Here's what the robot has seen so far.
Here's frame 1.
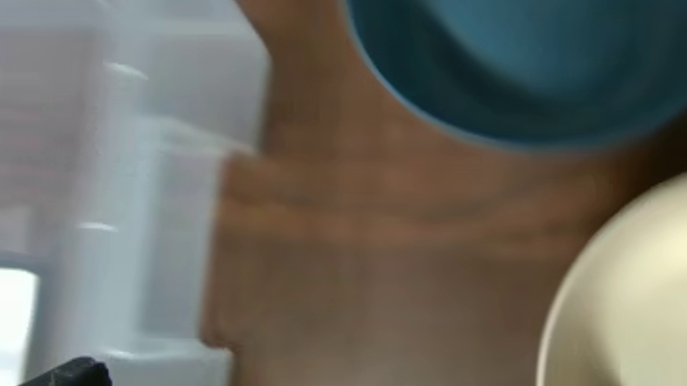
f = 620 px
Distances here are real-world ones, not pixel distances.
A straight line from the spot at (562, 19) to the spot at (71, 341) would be 30.5 cm long.
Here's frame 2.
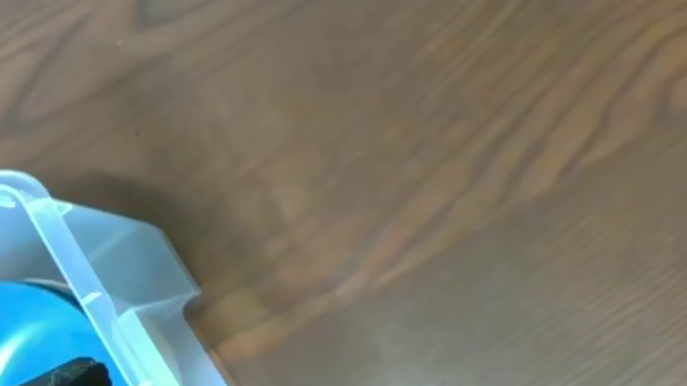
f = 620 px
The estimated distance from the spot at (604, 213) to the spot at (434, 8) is 17.6 cm.
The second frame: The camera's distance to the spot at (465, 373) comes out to 39.1 cm.
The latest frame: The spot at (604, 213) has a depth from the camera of 37.4 cm.
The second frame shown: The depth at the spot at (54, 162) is 48.7 cm.
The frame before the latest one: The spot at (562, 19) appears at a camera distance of 29.4 cm.
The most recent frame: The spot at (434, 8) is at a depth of 41.5 cm.
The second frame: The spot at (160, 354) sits 32.1 cm from the camera.
